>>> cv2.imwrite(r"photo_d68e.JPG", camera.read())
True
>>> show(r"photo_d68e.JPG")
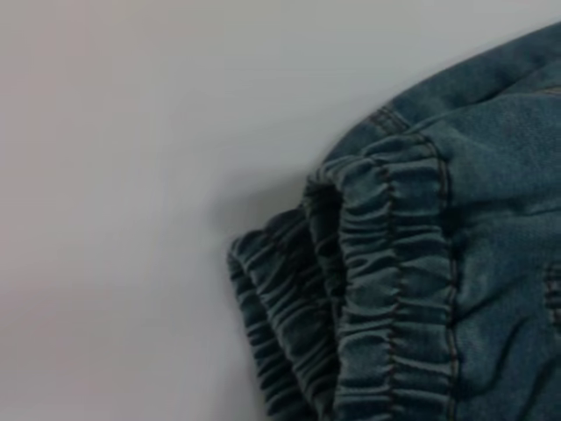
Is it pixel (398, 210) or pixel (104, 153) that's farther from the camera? Pixel (104, 153).
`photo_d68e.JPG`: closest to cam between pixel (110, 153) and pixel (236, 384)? Pixel (236, 384).
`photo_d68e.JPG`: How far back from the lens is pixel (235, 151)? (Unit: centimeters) 25.7 centimetres.
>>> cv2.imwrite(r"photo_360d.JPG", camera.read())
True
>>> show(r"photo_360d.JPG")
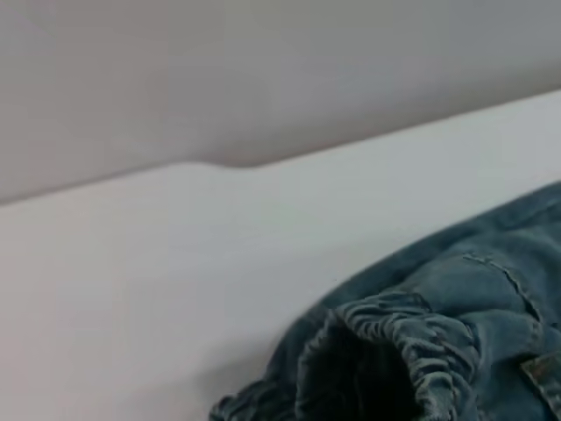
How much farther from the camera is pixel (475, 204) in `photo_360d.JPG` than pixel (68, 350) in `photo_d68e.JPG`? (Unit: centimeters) 16.6 centimetres.
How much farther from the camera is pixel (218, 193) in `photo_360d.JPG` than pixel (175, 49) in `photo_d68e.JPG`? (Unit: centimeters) 12.3 centimetres.
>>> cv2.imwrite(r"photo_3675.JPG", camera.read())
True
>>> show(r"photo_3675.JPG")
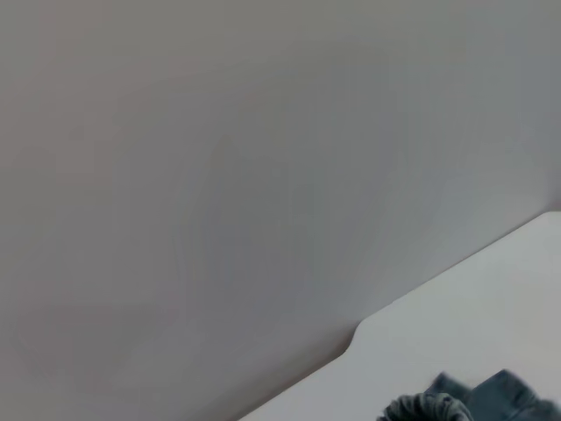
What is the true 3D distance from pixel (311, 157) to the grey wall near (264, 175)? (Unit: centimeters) 4.6 centimetres.
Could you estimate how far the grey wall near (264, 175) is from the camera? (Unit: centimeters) 41.7 centimetres.
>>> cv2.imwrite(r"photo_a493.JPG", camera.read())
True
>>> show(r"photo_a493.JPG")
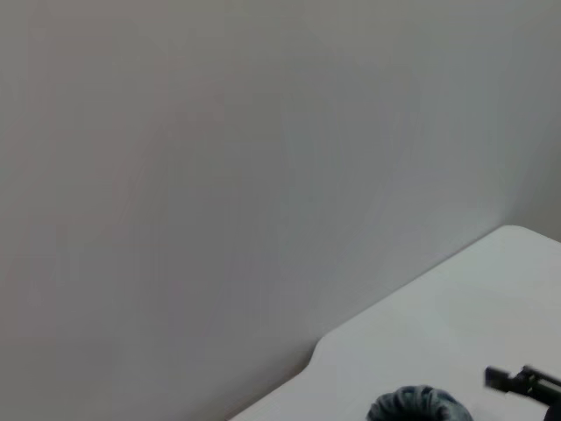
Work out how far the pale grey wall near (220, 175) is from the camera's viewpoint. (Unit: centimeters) 40.4 centimetres.
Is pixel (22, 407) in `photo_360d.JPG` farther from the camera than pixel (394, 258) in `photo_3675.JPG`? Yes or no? No.
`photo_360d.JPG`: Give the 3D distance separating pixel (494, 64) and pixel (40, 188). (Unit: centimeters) 38.6 centimetres.
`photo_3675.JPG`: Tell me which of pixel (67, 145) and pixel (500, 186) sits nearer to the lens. Pixel (67, 145).
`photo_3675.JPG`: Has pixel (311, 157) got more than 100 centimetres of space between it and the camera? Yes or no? No.
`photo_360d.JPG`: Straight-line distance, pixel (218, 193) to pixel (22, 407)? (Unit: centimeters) 18.8 centimetres.
